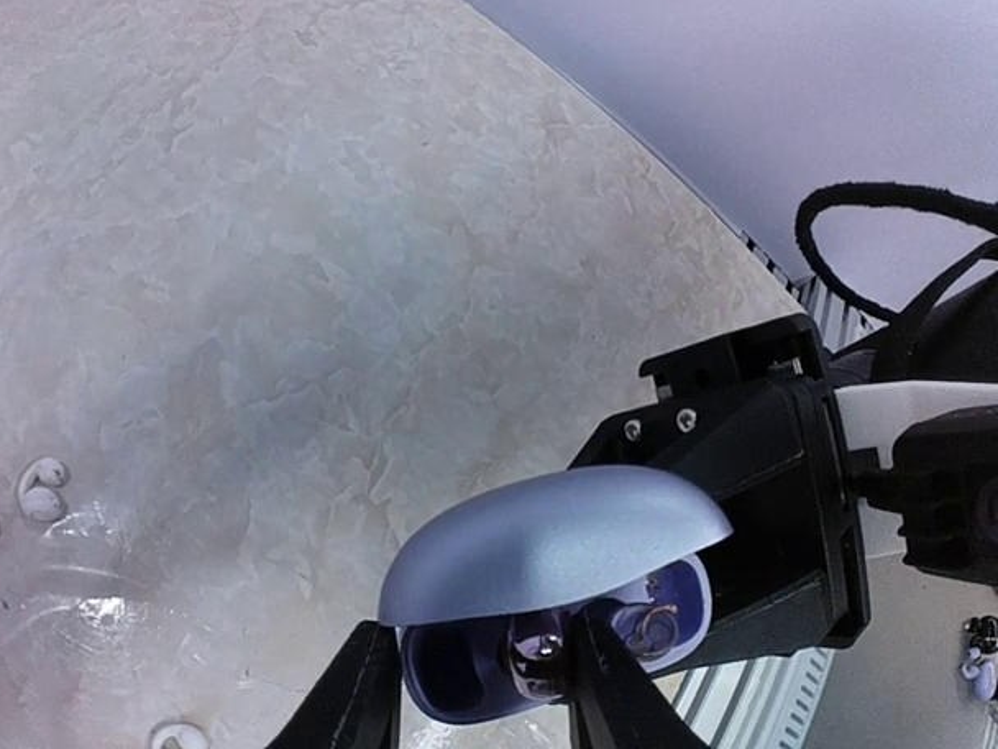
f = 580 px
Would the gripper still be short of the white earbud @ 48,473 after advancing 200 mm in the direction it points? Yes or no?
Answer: No
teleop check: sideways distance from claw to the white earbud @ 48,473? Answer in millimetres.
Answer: Left 188 mm
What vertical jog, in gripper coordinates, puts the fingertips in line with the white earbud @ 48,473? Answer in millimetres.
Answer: Down 49 mm
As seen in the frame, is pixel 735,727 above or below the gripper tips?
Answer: Below
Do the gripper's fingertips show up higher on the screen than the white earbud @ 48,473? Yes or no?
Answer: No
